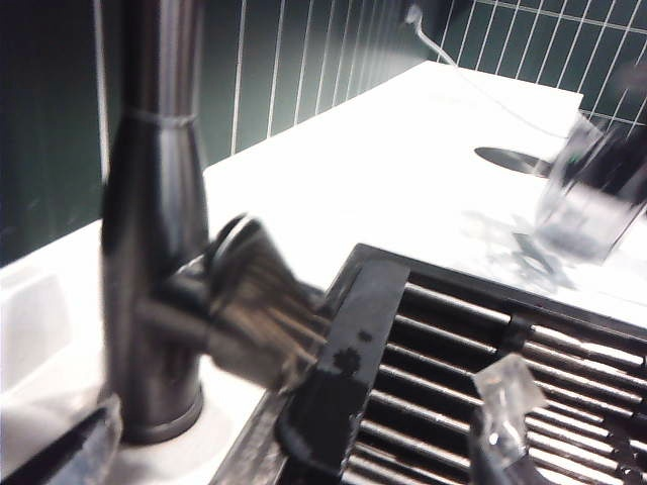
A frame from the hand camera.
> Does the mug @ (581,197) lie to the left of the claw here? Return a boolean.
False
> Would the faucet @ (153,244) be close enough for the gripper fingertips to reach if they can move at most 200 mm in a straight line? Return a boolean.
True
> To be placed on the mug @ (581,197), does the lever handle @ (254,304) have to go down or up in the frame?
up
